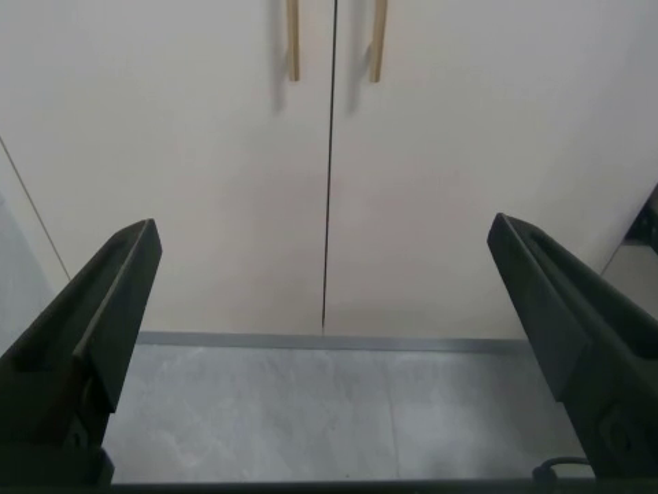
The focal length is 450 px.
Q: Which is closer to where the photo was taken from, the cabinet doors at (331, 151) or point (343, 332)? Reply in plain English.
A: Between the cabinet doors at (331, 151) and point (343, 332), the lens is nearest to the cabinet doors at (331, 151).
Q: Give the depth of point (514, 340) relative to the camera. Reply in plain English.
A: Measured from the camera, point (514, 340) is 0.849 m away.
Q: please estimate depth for point (184, 52)
Reply in plain English.
A: The camera is separated from point (184, 52) by 0.433 m.
Q: Camera-to-point (257, 281) range? Reply in plain English.
A: Measured from the camera, point (257, 281) is 0.665 m away.
Q: Measure the cabinet doors at (331, 151) to point (406, 360), straight line. Reply in plain English.
A: The real-world distance between the cabinet doors at (331, 151) and point (406, 360) is approximately 0.493 m.
